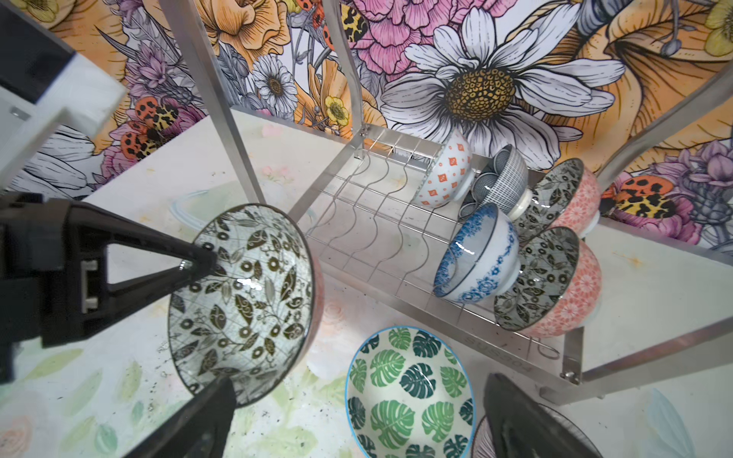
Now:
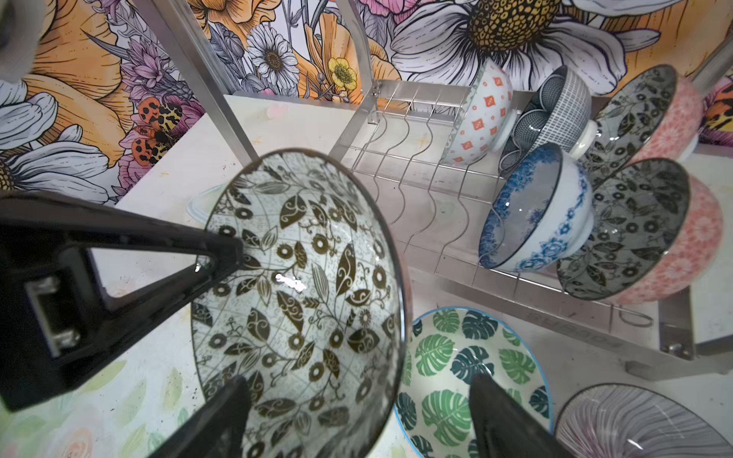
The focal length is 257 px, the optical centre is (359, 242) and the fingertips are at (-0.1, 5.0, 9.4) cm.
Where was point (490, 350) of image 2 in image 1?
[434, 367]
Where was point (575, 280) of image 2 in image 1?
[506, 315]
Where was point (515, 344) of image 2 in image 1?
[453, 362]
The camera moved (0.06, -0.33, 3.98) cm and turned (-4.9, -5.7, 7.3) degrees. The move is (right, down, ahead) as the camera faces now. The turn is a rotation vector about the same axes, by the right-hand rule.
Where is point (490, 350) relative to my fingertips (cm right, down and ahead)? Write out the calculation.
In image 1: (434, 367)
Lens distortion: small, but non-square pixels can throw off triangulation
Estimated depth: about 24.3 cm
Right of the camera: about 12.5 cm
Down from the camera: about 9.6 cm
Offset = (right, down, depth) - fingertips = (12.5, 9.6, 24.3) - (-0.1, 5.0, 9.4) = (12.6, 4.6, 14.9) cm
Is that point where the fingertips would close? no
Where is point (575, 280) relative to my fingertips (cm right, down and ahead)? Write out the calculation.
In image 1: (506, 315)
Lens distortion: small
With the camera's turn undone = (506, 315) rotated by (4.9, 5.7, -7.3) degrees = (546, 274)
Disparity in x = 546 - 575 = -29 px
Pixels from centre = 546 - 359 = 187 px
Depth = (focal length * move right - pixels from centre * move ahead) / disparity = (257 * 0.06 - 187 * 3.98) / (-29) = (15.42 - 744.26) / (-29) = -728.84 / (-29) = 25.1 cm
Right of the camera: about 21.3 cm
Down from the camera: about 3.5 cm
Offset = (right, down, depth) - fingertips = (21.3, 3.5, 25.1) - (-0.1, 5.0, 9.4) = (21.4, -1.5, 15.7) cm
Is that point where the fingertips would close? no
